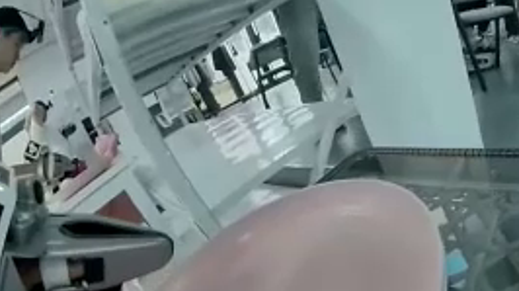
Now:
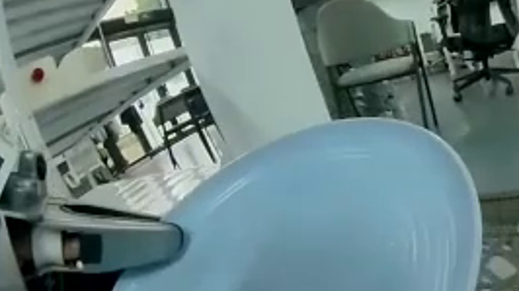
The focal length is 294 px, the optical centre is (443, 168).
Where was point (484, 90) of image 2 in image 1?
out of view
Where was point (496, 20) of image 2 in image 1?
out of view
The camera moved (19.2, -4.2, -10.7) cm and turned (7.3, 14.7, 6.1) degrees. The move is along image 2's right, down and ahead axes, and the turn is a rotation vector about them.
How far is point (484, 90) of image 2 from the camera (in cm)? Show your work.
Match in image 1: out of view, so can't triangulate
Depth by eye ~ 231.5 cm
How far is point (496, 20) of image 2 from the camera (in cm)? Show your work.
Match in image 1: out of view, so can't triangulate
Depth by eye ~ 191.4 cm
